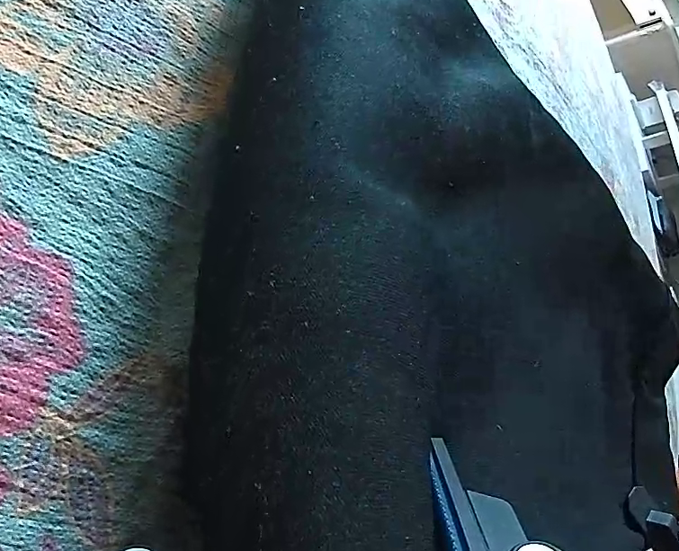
* **lens-to-spot at column 74, row 173 distance:** 0.107 m.
* **black knitted pants pixel:** column 406, row 290
